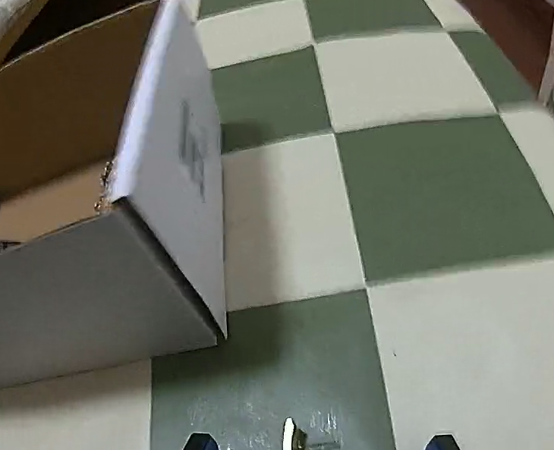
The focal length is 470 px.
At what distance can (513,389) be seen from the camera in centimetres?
11.8

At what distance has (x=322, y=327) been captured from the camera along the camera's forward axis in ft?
0.474

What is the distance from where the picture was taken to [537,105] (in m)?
0.192

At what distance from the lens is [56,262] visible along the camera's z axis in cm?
10.6

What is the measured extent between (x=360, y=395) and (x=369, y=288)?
3.6cm

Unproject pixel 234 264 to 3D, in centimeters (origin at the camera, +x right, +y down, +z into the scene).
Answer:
(-1.5, 1.4, 16.8)

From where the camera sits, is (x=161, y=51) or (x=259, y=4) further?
(x=259, y=4)

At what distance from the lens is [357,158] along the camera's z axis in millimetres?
188

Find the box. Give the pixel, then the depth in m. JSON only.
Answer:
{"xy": [20, 326], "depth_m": 0.126}

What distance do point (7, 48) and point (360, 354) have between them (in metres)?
0.942

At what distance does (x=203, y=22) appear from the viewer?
30.8 centimetres

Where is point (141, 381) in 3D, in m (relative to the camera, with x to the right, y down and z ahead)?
(-0.047, 0.051, 0.147)

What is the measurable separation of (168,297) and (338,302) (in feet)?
0.182

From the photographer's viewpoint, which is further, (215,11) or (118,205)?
(215,11)

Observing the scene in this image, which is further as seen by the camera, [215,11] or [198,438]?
[215,11]

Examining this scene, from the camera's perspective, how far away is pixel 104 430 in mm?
138

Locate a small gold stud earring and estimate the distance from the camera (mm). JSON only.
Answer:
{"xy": [295, 445], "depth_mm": 120}

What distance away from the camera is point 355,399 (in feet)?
0.419
